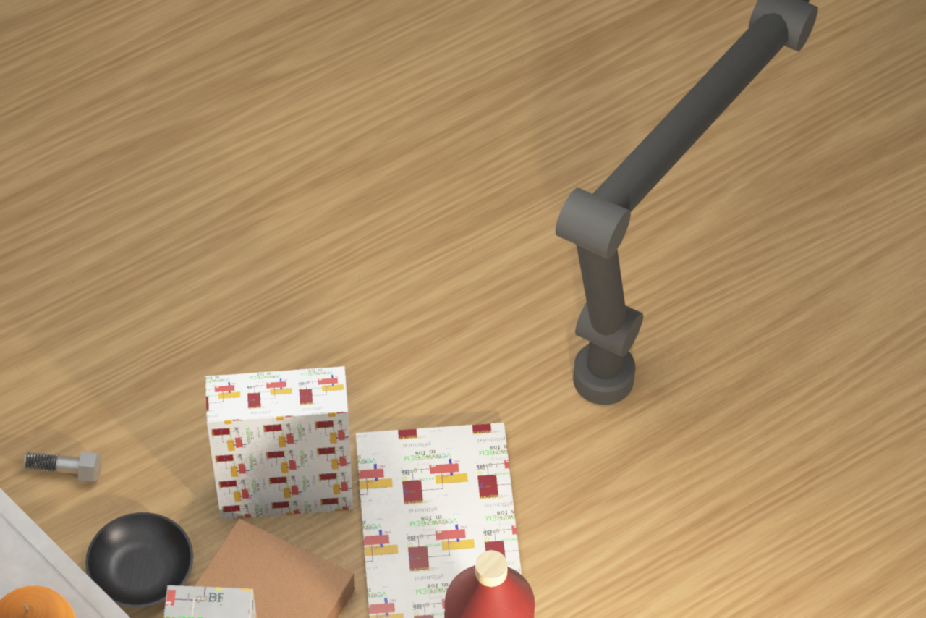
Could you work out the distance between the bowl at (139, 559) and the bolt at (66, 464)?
0.5 feet
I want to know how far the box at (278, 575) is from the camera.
8.6 feet
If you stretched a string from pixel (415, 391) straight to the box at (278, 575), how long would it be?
1.0 feet
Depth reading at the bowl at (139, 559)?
8.8 feet
